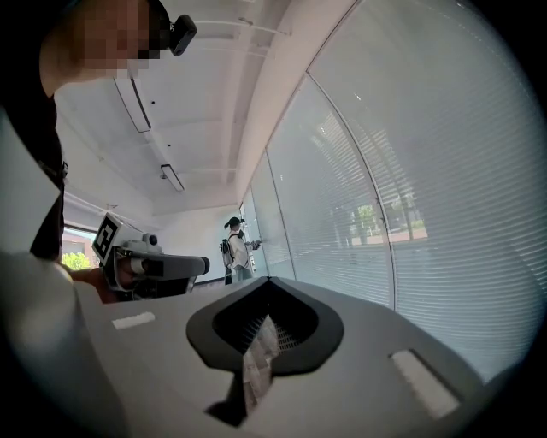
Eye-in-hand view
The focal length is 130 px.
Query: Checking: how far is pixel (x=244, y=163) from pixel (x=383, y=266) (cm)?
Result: Close to 286.1cm.
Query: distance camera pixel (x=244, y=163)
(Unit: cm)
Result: That's 271.7cm.
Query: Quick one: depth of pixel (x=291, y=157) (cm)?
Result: Around 119.9cm.
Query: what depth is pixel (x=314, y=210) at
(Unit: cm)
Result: Looks like 102.8cm.
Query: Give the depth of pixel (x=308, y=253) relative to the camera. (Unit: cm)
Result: That's 117.5cm.
